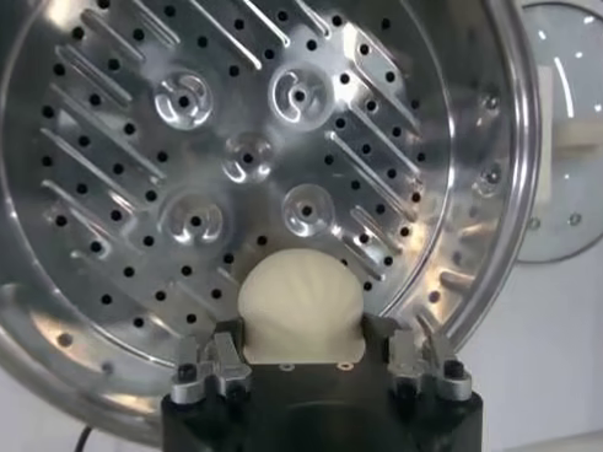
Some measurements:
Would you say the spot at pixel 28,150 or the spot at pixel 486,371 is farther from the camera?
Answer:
the spot at pixel 486,371
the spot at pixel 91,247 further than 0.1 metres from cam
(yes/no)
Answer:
yes
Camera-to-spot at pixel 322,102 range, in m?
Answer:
0.263 metres
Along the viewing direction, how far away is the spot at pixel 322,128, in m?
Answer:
0.265 metres
